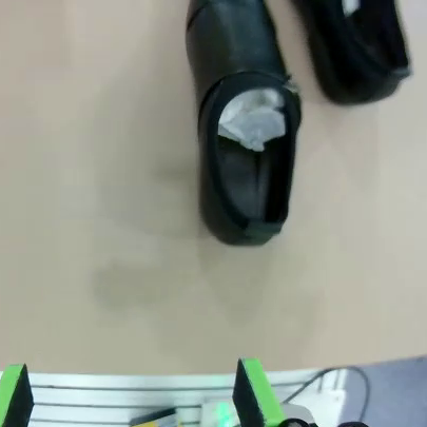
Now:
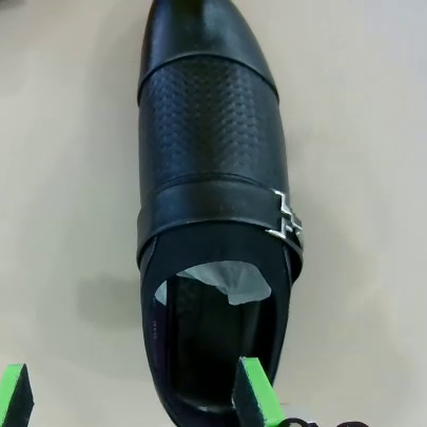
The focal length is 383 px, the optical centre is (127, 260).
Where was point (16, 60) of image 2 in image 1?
out of view
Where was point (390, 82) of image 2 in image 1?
[82, 41]
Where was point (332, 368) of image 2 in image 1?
[47, 264]
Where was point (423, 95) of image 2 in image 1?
[114, 44]
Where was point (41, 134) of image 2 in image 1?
out of view
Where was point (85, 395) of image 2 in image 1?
out of view
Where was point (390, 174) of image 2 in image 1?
[77, 107]
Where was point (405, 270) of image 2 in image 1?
[99, 180]
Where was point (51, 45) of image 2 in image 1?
out of view
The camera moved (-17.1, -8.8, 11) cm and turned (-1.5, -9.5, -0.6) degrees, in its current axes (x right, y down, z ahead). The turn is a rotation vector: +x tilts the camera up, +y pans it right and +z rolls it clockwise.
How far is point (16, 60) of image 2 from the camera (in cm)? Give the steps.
In image 1: out of view, so can't triangulate
Depth by eye ≈ 24.1 cm
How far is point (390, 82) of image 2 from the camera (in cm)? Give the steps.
In image 1: (82, 41)
Lens distortion: too large to triangulate
Depth by eye ≈ 20.2 cm
